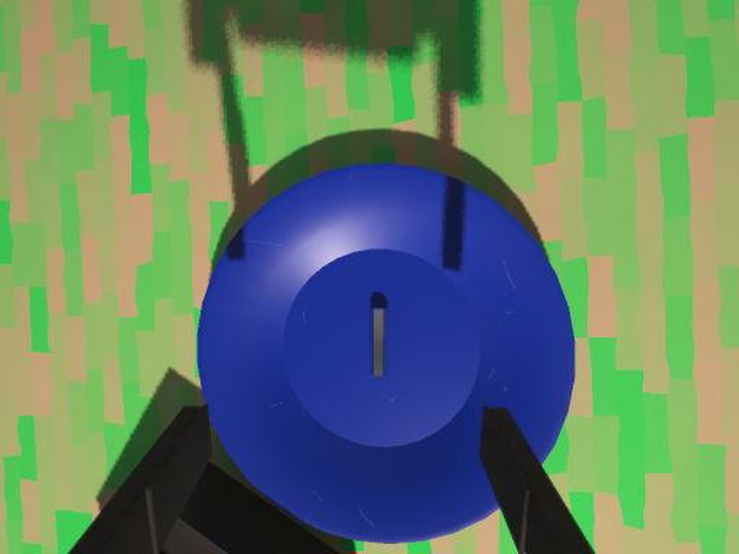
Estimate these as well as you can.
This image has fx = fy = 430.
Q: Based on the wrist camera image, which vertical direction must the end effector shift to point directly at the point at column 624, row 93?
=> up
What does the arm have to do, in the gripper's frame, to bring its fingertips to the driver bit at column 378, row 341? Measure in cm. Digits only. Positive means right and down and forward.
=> 1.2, -0.6, 5.9
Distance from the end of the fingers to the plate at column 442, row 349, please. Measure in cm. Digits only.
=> 7.2
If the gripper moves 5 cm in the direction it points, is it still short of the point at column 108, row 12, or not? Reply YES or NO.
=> YES
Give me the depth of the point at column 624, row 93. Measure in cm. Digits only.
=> 18.2
